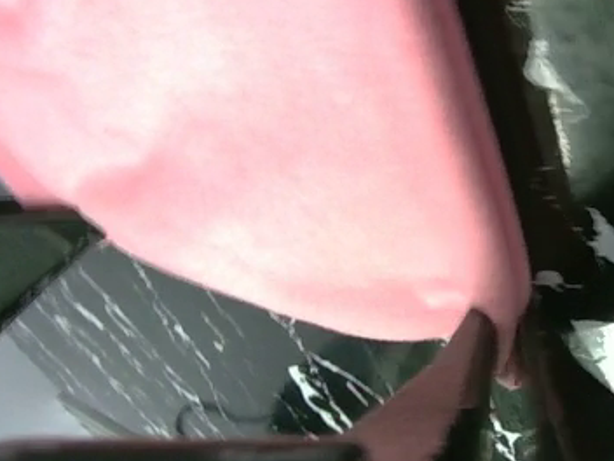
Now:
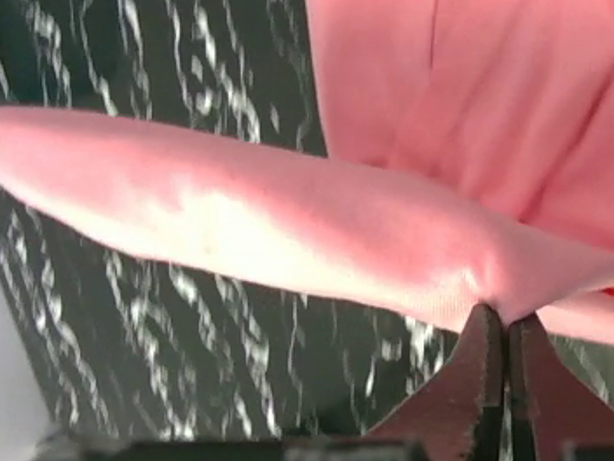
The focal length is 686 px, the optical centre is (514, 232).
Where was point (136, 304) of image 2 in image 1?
[58, 317]
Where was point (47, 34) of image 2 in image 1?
out of view
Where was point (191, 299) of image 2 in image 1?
[100, 328]
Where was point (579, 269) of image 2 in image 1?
moved
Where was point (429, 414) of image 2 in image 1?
on the gripper
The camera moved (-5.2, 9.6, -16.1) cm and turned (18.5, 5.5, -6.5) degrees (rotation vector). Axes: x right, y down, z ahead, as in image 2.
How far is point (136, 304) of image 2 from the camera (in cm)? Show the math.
Match in image 1: (58, 317)
Lens distortion: too large to triangulate
Depth by eye ≈ 54.4 cm
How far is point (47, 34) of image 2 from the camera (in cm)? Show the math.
Match in image 1: out of view, so can't triangulate
Depth by eye ≈ 49.0 cm
